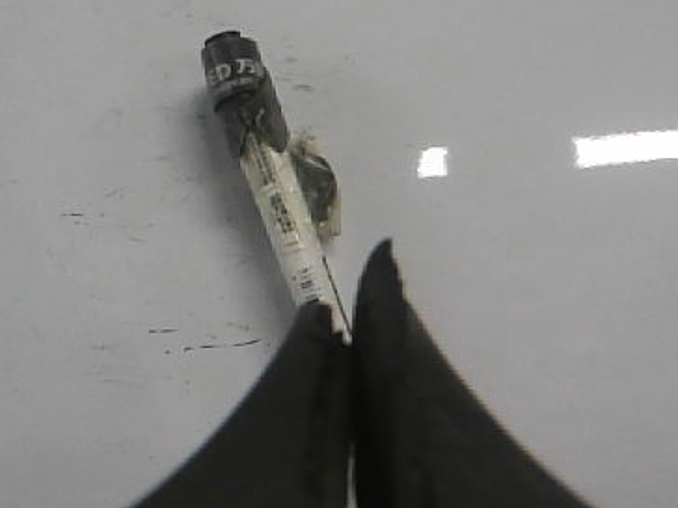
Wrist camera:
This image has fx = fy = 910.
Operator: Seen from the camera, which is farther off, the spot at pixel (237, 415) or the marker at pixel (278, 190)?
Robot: The marker at pixel (278, 190)
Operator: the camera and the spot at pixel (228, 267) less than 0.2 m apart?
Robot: No
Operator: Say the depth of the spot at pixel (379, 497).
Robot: Approximately 0.095 m
